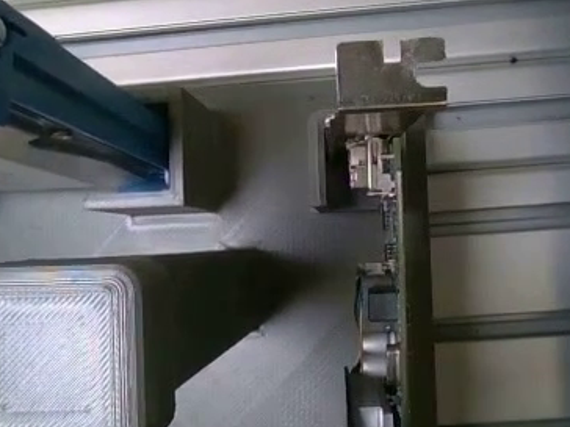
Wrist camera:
estimated depth of the spot at (21, 344): 9.2 cm.
the spot at (454, 77) camera range: 23.0 cm.
true distance the spot at (454, 77) to the spot at (21, 344): 18.6 cm.
the spot at (519, 409) depth: 21.9 cm.
distance camera to the spot at (299, 207): 23.0 cm.
true distance the spot at (254, 69) to the spot at (537, 240): 12.5 cm.
measured distance the spot at (299, 207) to the spot at (528, 33): 10.8 cm.
camera range to the spot at (537, 240): 22.2 cm.
